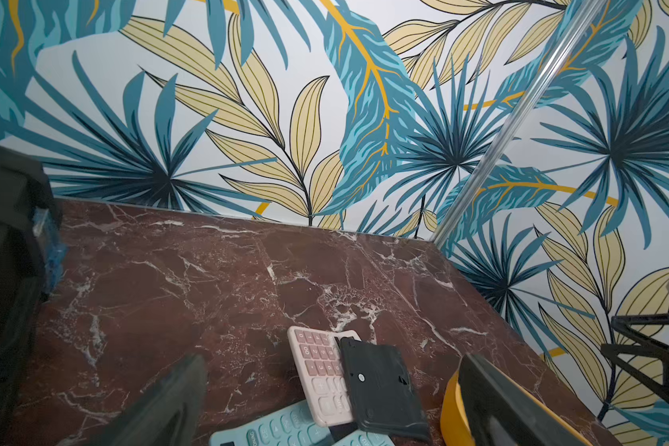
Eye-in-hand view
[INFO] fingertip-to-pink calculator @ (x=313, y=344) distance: 12.3 in.
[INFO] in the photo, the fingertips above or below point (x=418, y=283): Below.
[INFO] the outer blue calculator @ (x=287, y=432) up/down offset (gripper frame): 10.2 in down.
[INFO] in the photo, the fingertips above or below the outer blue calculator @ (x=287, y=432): Above.
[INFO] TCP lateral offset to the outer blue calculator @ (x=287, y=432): 1.9 in to the left.
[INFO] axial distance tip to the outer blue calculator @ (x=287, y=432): 4.1 in.
